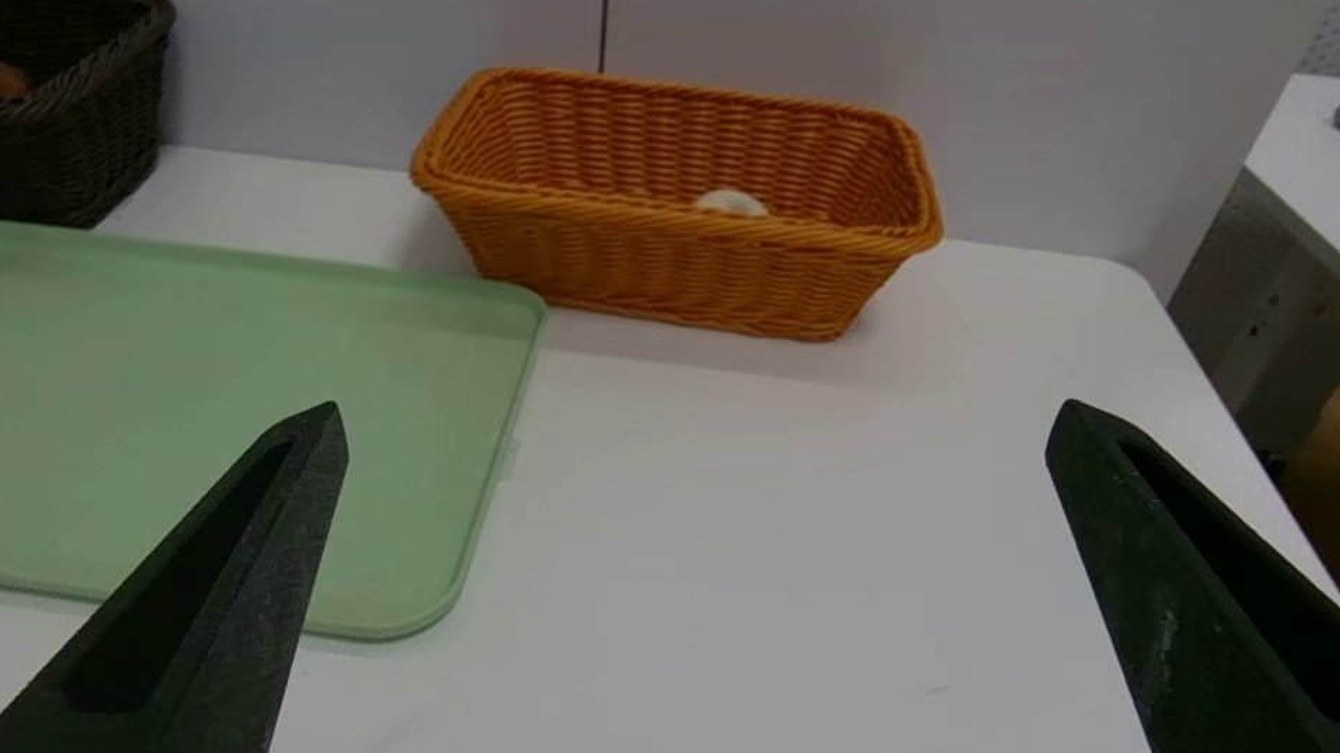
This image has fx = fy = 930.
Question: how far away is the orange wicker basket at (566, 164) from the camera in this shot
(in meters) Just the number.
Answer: 0.65

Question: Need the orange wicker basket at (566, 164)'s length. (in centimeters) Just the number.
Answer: 28

